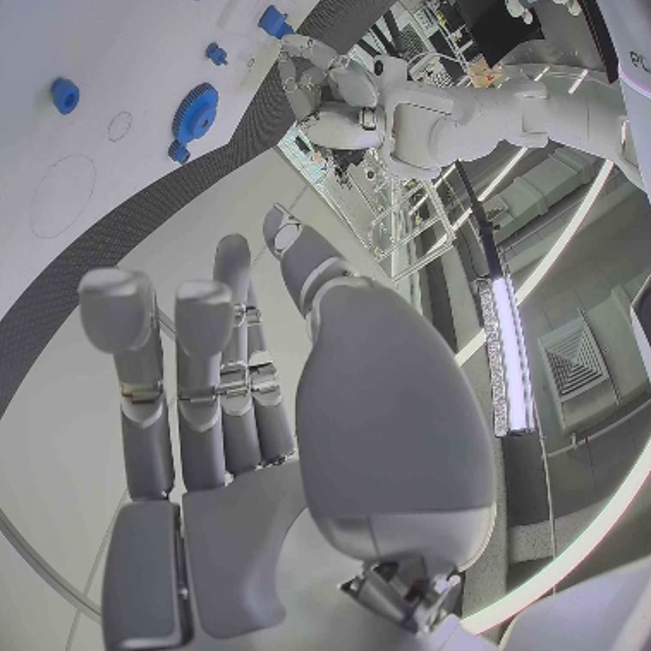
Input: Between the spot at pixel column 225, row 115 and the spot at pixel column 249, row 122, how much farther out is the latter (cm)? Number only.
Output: 10.8
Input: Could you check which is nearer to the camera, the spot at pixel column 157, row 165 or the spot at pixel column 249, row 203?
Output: spot at pixel column 157, row 165
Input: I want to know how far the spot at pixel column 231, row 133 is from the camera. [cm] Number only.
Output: 33.6
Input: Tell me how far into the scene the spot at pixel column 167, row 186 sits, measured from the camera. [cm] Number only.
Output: 27.7
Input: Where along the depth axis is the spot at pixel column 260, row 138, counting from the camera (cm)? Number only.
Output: 51.7
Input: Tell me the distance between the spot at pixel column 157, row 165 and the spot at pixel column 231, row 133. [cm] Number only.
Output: 17.9
